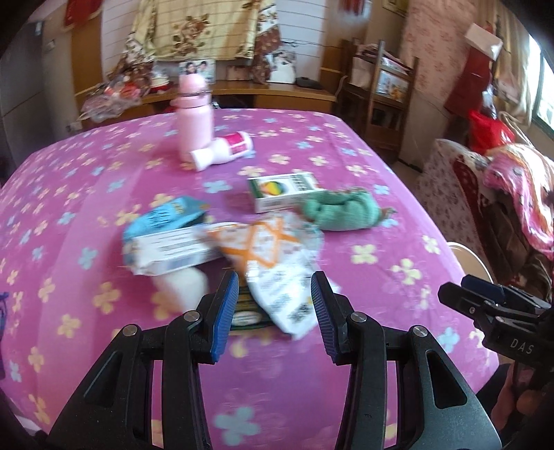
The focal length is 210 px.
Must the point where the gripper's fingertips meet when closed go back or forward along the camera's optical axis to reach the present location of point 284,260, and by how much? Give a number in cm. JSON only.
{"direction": "forward", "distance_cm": 8.2}

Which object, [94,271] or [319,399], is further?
[94,271]

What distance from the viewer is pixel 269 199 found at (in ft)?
0.921

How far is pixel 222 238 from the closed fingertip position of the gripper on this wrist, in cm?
8.0

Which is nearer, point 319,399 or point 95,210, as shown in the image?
point 319,399

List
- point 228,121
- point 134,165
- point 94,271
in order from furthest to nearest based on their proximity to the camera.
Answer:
point 228,121 > point 134,165 > point 94,271

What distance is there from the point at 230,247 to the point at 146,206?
7.48 inches

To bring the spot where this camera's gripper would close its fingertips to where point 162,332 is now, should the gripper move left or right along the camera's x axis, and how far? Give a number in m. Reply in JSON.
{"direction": "left", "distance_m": 0.045}

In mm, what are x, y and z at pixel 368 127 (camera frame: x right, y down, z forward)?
(615, -646, 1196)

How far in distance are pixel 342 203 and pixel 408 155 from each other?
1.586 meters

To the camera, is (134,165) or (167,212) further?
(134,165)

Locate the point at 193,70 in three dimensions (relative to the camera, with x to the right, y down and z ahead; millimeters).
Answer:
(-553, -1064, 1087)

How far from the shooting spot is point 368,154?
48.4cm

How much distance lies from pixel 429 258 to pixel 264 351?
10.89 inches

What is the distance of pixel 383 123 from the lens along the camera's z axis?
133.7cm

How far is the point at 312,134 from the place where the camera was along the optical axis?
524 mm

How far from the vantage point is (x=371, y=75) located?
3.379 ft

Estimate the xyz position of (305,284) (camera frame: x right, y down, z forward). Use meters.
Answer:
(0.032, 0.059, 0.210)

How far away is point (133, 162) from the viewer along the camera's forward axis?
36.7cm

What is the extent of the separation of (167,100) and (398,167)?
5.741 feet

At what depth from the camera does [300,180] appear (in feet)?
1.025

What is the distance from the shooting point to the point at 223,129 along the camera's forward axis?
49.7 cm

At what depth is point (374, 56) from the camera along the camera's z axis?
919mm

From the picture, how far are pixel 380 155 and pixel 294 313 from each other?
4.931 ft

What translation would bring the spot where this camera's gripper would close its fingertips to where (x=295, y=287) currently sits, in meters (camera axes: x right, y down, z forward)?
(0.021, 0.026, 0.073)

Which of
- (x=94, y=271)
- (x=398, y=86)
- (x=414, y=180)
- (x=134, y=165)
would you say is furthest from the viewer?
(x=414, y=180)

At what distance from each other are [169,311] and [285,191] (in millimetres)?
210
